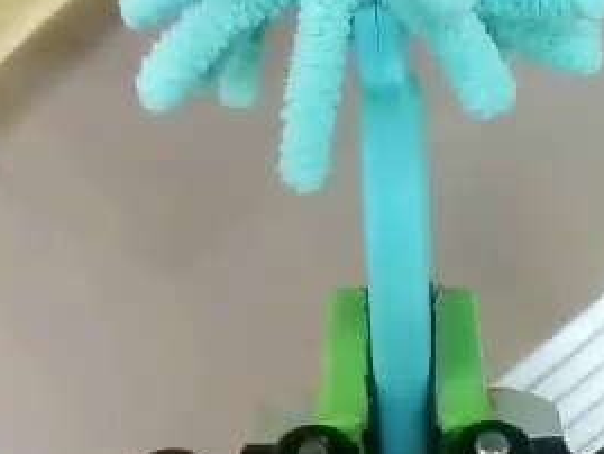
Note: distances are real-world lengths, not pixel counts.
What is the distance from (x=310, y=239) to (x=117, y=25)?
23.4 centimetres

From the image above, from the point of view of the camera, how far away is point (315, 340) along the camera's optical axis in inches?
26.00

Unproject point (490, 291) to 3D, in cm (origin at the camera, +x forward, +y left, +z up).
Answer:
(63.9, -15.0, -5.3)

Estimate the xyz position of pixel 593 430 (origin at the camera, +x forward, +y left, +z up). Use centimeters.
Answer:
(78.7, -29.4, -21.6)

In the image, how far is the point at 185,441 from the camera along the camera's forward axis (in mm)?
688

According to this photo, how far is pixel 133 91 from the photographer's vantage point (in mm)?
648

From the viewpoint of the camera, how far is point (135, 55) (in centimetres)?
64.4

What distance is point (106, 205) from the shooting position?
665mm

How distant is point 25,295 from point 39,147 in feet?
0.423

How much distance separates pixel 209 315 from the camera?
0.668 metres

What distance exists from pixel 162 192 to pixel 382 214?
55.5 cm

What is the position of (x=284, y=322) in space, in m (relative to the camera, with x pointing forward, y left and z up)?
(0.661, 0.015, -0.078)

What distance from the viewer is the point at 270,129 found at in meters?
0.639

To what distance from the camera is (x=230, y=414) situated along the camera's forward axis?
0.679 m

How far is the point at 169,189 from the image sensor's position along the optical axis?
2.153 ft

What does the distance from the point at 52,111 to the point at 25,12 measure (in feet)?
0.586
